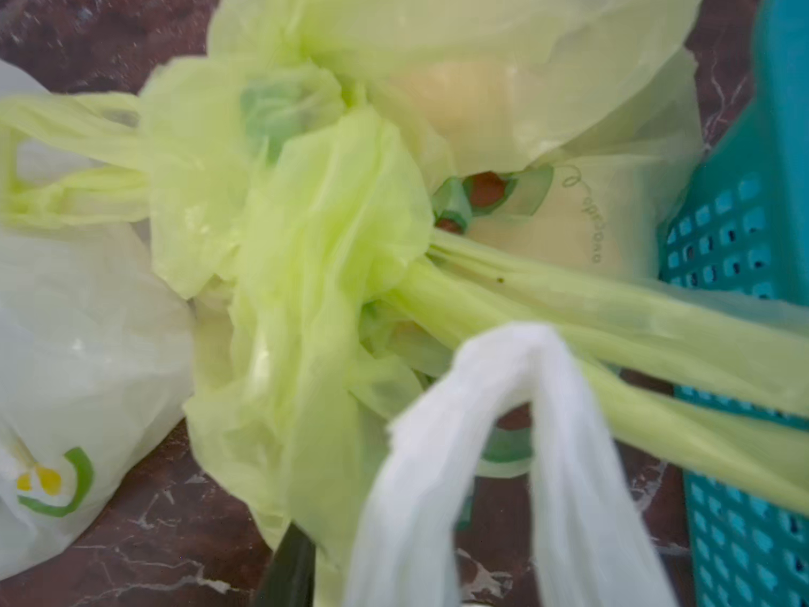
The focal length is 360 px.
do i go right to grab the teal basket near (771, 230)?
Yep.
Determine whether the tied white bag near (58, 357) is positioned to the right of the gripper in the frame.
Nope.
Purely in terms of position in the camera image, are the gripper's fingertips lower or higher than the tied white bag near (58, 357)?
Lower.
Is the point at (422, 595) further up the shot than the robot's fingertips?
Nope.
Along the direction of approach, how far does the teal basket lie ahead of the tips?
3.2 cm.
